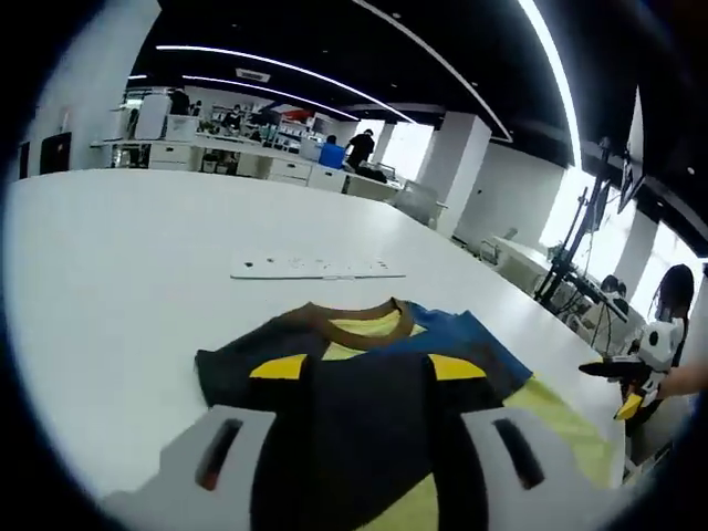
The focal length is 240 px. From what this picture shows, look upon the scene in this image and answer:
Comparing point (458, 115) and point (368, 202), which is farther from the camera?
point (458, 115)

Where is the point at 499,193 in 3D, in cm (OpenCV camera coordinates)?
(290.5, -143.5, 430.2)

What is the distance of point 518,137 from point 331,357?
5.405m

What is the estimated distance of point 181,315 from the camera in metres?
0.161

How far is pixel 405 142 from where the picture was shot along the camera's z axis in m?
5.450

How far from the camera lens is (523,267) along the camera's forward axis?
1873 mm

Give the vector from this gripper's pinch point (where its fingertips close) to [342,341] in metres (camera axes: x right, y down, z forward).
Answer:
(-0.019, 0.027, 0.086)

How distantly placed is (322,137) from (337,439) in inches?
213.06

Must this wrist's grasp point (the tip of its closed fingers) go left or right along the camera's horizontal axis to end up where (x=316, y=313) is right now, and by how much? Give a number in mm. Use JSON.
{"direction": "left", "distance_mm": 46}

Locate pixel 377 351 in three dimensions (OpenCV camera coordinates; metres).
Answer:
(0.012, 0.089, 0.215)

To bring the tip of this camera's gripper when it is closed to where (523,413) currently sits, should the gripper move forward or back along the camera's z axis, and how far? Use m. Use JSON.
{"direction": "back", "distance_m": 0.073}

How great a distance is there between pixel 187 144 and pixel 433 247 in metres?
1.989

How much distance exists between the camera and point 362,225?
61.6cm

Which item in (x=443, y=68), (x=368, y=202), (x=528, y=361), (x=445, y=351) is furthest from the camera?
(x=443, y=68)

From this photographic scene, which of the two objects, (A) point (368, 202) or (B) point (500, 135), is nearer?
(A) point (368, 202)

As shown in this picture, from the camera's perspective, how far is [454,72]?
7.499 ft

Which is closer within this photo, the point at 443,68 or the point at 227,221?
the point at 227,221

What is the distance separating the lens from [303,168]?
206.0cm

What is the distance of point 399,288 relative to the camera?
363 mm

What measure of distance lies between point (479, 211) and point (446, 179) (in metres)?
1.319

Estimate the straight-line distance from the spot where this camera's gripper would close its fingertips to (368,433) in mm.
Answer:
73

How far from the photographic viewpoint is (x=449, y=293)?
1.337 feet

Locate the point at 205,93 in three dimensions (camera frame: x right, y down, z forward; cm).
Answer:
(-427.5, -444.0, 390.5)

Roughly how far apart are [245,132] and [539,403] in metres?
6.001

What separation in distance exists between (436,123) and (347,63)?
8.792ft

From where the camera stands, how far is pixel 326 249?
15.85 inches

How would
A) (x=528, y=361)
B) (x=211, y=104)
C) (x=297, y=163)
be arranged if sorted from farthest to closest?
(x=211, y=104) → (x=297, y=163) → (x=528, y=361)
